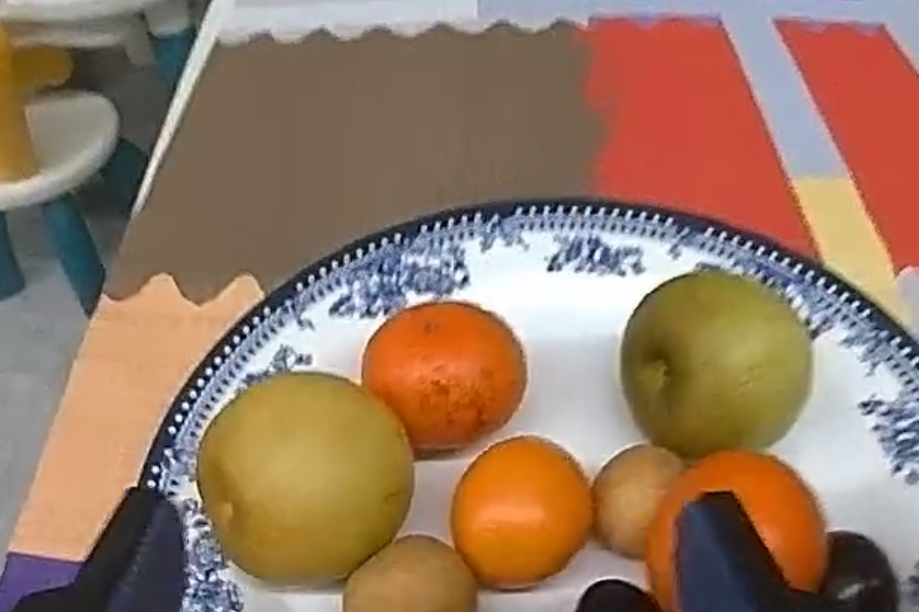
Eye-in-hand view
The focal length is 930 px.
Sliding the yellow pear at (306,482) straight sideways out of the frame, which way is the longer trip, right or left?
right
Using column numbers that increase to the right, is the column of the yellow pear at (306,482) the smaller number compared with the green pear at (717,364)?
yes
Trimming the image upward from its lower edge, which of the brown kiwi at (411,591) or the green pear at (717,364) is the last to be trimmed off?
the green pear
Camera's view: is leftward or rightward the way to push the brown kiwi at (411,591) so it ends up touching the green pear at (717,364)?
rightward
